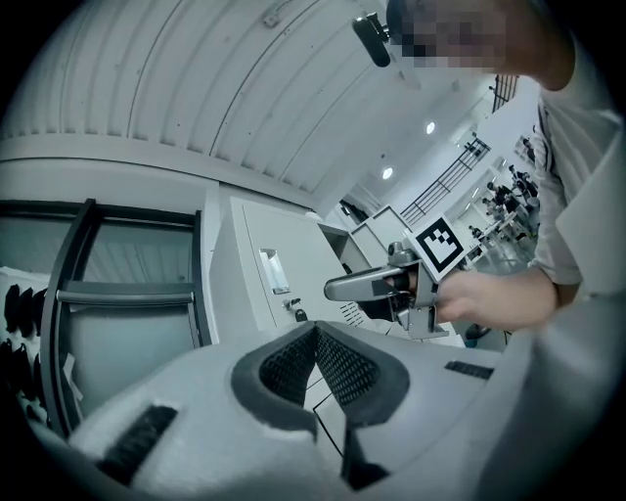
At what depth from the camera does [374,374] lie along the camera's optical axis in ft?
0.164

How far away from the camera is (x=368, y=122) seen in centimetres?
125.4

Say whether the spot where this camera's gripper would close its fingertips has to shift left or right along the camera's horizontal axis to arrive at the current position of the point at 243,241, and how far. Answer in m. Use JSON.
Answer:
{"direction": "left", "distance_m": 0.154}

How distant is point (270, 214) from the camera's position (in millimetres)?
407

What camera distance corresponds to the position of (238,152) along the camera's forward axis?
42.03 inches

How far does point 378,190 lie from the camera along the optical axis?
586.9 centimetres

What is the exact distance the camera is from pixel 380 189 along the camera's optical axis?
5.840 m

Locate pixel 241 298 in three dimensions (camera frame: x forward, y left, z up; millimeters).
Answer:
(251, 135, -95)

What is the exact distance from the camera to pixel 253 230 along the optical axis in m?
0.326

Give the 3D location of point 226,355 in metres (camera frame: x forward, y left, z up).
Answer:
(0.055, 0.041, -0.051)

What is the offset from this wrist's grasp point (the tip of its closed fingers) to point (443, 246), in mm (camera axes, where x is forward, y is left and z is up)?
(33, -148, 56)

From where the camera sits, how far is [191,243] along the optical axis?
3.200 ft

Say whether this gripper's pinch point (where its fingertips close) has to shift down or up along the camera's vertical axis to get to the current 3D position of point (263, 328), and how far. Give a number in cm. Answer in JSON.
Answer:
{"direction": "down", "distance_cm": 6.9}

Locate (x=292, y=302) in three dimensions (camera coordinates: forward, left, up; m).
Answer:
(0.252, 0.037, -0.098)

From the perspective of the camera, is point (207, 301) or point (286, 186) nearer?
point (207, 301)

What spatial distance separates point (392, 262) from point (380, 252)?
50.4 cm

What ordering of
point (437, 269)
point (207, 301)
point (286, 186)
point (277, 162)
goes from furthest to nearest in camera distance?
point (286, 186) > point (277, 162) > point (207, 301) > point (437, 269)

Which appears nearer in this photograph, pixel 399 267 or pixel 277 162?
pixel 399 267

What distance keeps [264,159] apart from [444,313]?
156.8 cm

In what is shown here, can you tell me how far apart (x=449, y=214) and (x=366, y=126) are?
6.004 meters

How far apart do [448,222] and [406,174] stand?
7.468 m

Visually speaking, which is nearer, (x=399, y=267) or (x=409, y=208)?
(x=399, y=267)

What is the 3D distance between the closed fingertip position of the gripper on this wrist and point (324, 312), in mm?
205

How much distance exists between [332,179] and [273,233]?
1.518 m

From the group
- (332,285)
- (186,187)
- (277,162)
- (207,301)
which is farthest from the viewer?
(277,162)

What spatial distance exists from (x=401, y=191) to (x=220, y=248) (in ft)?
23.810

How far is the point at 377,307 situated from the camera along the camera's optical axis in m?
0.214
